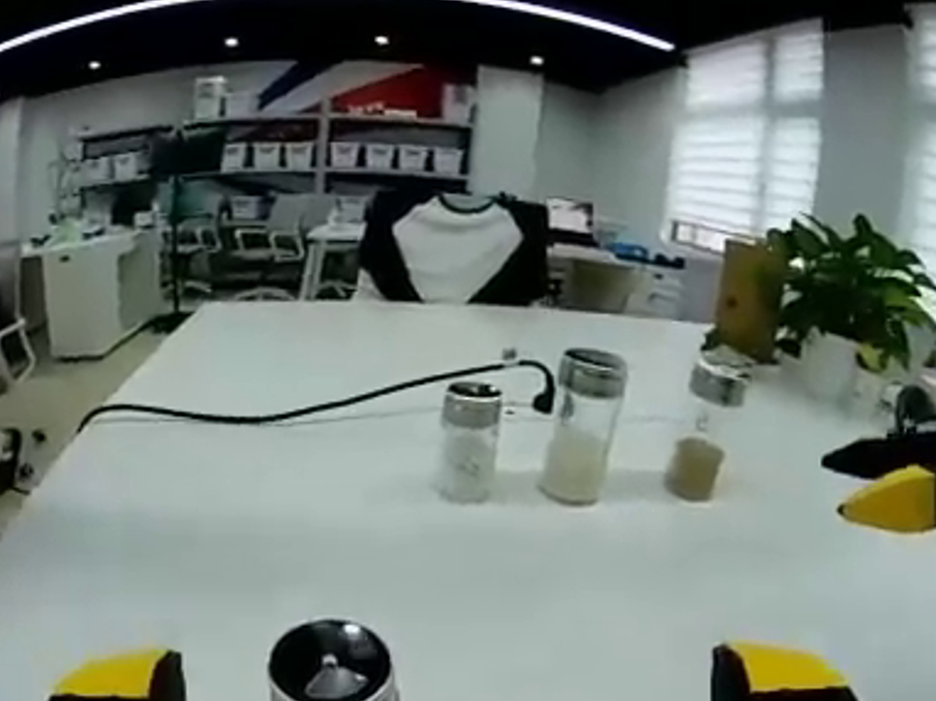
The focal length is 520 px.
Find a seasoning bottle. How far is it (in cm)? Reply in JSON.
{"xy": [591, 378], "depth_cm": 38.6}
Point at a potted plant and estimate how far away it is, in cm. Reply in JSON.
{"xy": [853, 285], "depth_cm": 69.1}
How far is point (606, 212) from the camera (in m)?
4.852
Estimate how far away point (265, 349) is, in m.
0.743
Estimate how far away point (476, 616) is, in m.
0.305
